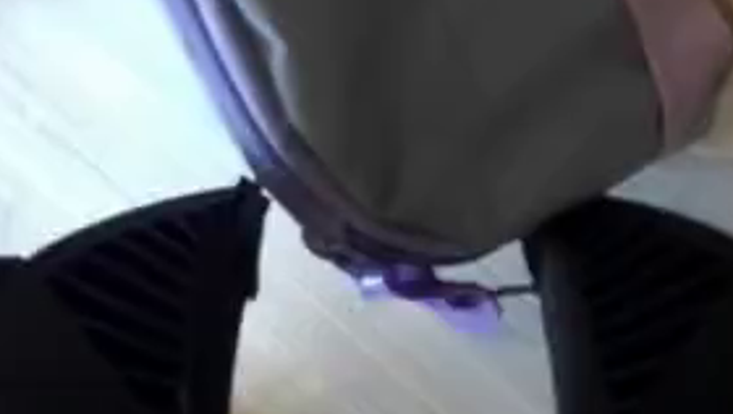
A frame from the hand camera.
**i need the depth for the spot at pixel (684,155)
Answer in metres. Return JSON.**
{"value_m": 0.228}

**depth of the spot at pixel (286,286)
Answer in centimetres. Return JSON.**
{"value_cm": 30.1}

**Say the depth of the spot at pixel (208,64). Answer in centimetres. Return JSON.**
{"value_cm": 15.7}

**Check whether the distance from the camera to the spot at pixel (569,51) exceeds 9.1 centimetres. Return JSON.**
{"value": true}

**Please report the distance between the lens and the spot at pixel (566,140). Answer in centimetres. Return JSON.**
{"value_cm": 17.6}

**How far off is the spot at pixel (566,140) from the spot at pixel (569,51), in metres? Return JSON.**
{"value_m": 0.018}

